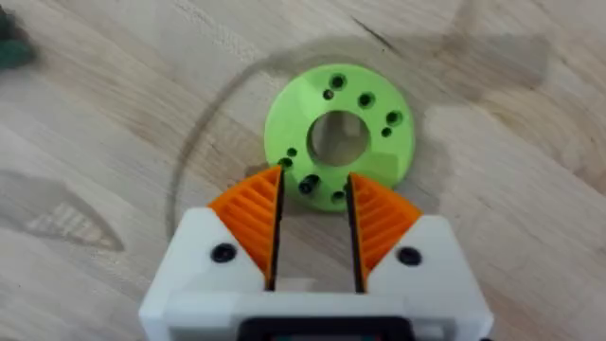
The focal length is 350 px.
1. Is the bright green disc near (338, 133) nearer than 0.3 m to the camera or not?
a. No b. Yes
b
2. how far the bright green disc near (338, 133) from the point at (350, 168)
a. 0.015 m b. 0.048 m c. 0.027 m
c
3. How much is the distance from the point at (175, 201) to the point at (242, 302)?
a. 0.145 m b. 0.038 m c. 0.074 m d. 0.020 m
a
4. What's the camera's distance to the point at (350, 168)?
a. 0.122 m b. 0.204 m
b
